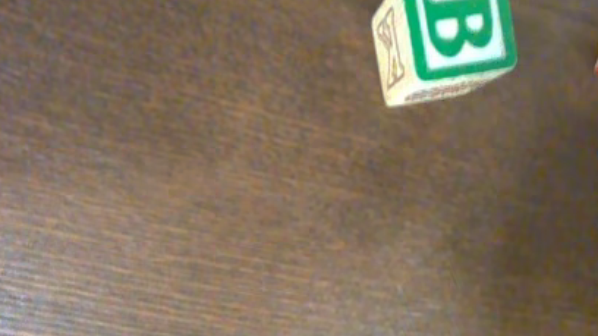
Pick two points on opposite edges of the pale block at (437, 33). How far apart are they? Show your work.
True span ≈ 4.0 cm
Endpoints: (376, 43), (510, 22)
Span in the image = √((510 − 376)² + (43 − 22)²) = 136 px
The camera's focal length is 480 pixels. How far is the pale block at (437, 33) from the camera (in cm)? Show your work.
Depth = focal length × true span / span in the image = 480 × 4.0 / 136 = 14.1 cm
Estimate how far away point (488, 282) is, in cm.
16.5
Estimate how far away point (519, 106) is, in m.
0.165
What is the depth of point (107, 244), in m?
0.150
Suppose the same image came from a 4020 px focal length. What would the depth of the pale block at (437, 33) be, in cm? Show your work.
Depth = focal length × true span / span in the image = 4020 × 4.0 / 136 = 118.2 cm
